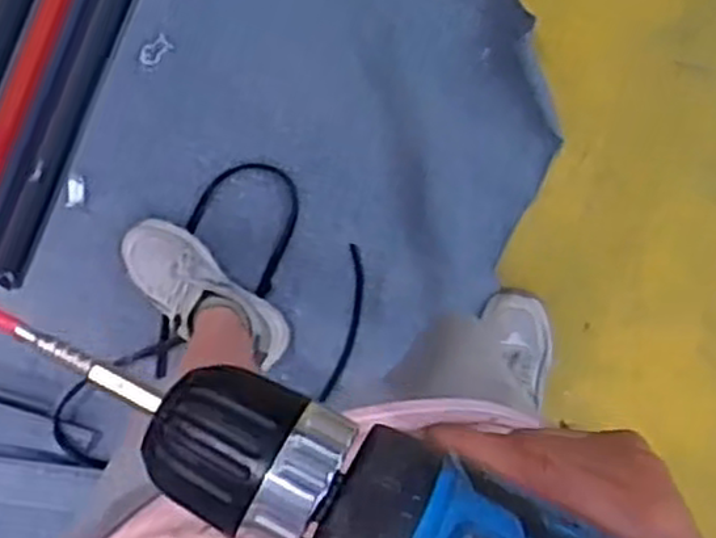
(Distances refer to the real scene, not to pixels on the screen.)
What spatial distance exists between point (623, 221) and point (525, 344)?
0.236 meters

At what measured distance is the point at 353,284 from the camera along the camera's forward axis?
4.268 ft

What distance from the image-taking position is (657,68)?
3.925 feet

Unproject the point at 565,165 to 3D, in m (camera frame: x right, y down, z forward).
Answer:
(0.306, -0.152, 1.275)

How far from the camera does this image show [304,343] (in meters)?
1.323

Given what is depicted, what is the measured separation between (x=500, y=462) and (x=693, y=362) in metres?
1.097

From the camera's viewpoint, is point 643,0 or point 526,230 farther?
point 526,230

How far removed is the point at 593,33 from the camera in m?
1.201

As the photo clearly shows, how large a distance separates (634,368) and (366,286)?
420mm

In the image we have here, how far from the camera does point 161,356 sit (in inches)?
53.05

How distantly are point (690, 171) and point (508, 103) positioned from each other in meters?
0.283

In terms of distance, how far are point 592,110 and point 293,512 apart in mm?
1106

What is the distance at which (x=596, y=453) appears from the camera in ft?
0.894

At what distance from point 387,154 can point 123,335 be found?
46.3 centimetres

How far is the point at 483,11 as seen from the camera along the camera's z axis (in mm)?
1172

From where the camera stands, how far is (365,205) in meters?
1.281

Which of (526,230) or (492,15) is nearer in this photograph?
(492,15)

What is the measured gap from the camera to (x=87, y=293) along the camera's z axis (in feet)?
4.367

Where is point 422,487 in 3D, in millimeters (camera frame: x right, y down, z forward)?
(16, 54, 221)

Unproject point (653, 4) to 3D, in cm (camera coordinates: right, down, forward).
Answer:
(41.1, -36.9, 117.8)
